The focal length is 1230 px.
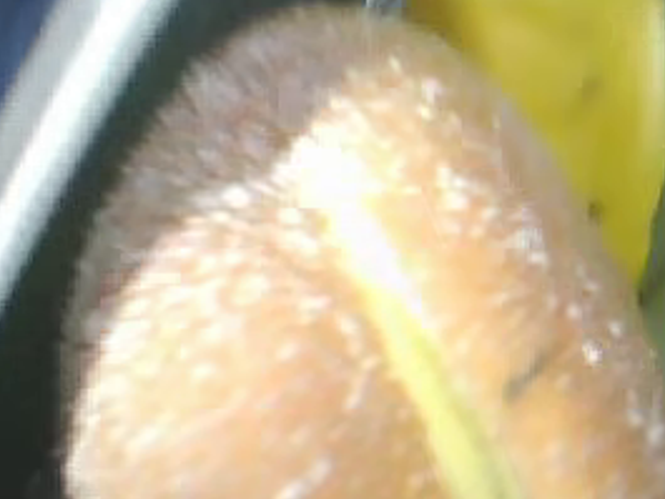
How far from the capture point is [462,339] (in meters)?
0.099

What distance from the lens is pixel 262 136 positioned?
107mm

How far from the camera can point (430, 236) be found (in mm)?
100

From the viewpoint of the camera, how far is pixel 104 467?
106mm

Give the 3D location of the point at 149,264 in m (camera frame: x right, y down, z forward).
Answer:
(-0.016, 0.001, 0.107)

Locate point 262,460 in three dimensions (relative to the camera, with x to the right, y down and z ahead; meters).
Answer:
(-0.006, 0.017, 0.101)

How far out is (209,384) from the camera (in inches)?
4.05

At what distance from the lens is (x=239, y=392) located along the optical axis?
10.2 centimetres

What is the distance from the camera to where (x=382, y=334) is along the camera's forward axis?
0.326 ft

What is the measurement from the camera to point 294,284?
0.102m

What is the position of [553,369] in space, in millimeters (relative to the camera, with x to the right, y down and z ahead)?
(18, 10, 100)

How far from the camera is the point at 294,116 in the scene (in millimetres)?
107
